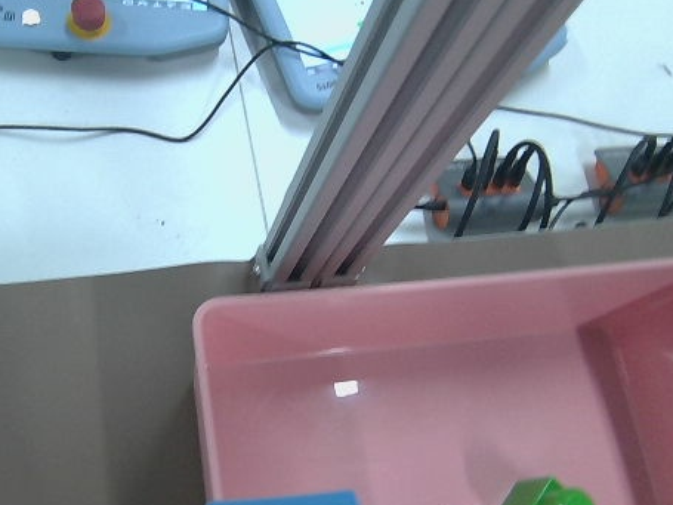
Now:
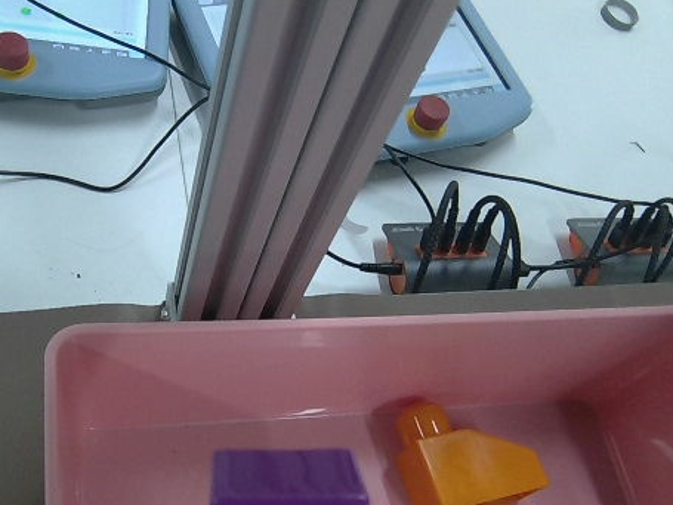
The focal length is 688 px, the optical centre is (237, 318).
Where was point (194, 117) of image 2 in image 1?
[255, 67]
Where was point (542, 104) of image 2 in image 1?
[577, 32]
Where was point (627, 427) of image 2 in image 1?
[635, 348]
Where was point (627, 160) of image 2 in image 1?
[654, 85]
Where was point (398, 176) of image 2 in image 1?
hidden
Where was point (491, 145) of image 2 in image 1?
[528, 77]
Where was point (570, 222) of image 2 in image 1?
[597, 152]
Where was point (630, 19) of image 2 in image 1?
out of view
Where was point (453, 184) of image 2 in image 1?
[495, 132]
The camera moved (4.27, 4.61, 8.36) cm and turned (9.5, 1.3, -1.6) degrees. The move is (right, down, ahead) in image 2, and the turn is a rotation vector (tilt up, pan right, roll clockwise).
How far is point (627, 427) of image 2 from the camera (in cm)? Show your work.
Match in image 1: (635, 348)
Lens distortion: small
Corrected for the turn = (635, 348) rotated by (-9.5, -1.3, 1.6) degrees = (620, 474)
Shift in y = 474 − 427 = 47 px
Pixels from centre = 474 − 318 = 156 px
Depth = (focal length × move down − pixels from centre × move ahead) / shift = (688 × 4.61 − 156 × 8.36) / 47 = (3171.68 − 1304.16) / 47 = 1867.52 / 47 = 39.7 cm
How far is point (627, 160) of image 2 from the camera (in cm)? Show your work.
Match in image 1: (654, 85)
Lens distortion: small
Corrected for the turn = (654, 85) rotated by (-9.5, -1.3, 1.6) degrees = (622, 219)
Shift in y = 219 − 160 = 59 px
Pixels from centre = 219 − 318 = -99 px
Depth = (focal length × move down − pixels from centre × move ahead) / shift = (688 × 4.61 − (-99) × 8.36) / 59 = (3171.68 − (-827.64)) / 59 = 3999.32 / 59 = 67.8 cm
